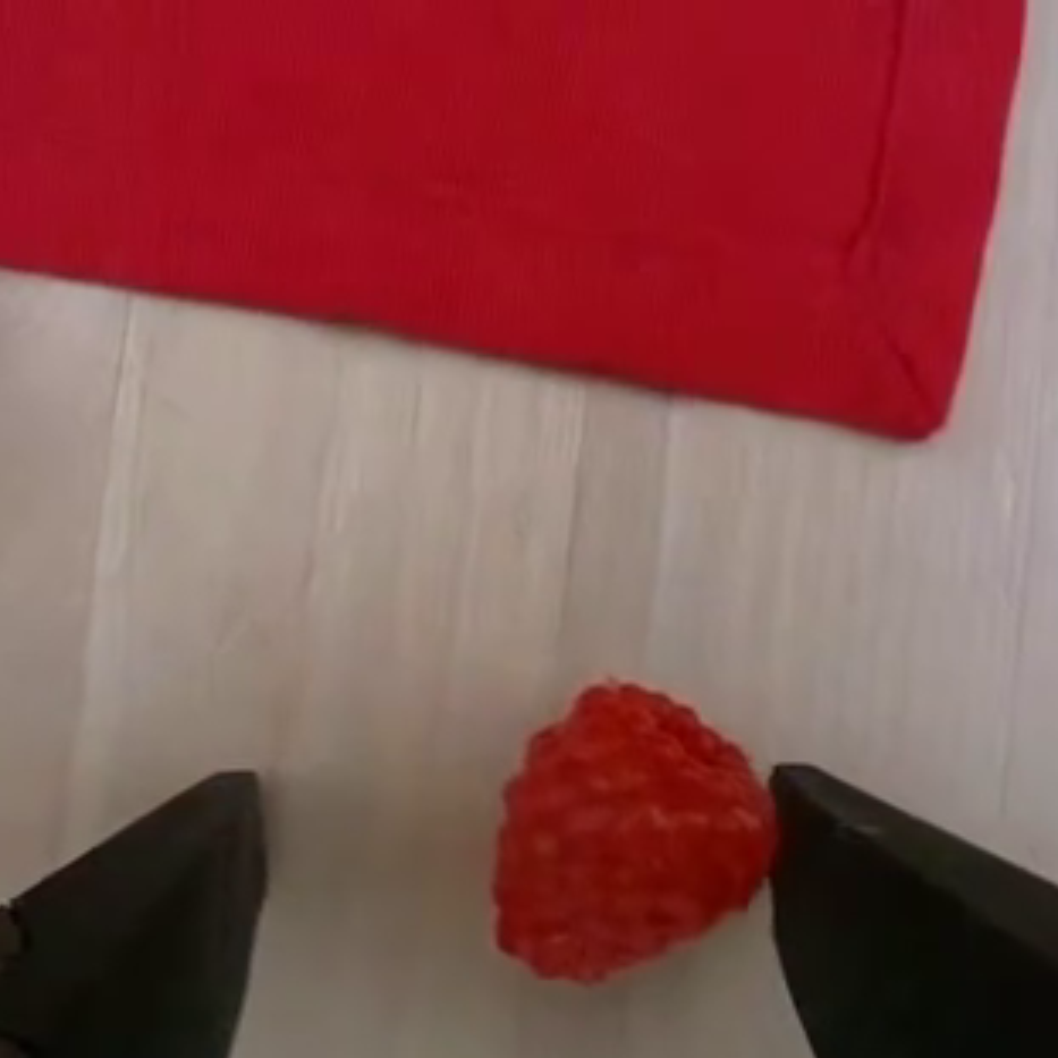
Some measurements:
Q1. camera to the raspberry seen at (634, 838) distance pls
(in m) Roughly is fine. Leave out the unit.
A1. 0.09

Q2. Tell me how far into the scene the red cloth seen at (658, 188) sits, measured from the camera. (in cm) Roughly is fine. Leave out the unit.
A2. 10

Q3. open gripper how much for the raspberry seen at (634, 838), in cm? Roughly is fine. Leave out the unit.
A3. 2

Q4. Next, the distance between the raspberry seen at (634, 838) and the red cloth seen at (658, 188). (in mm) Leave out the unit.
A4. 61

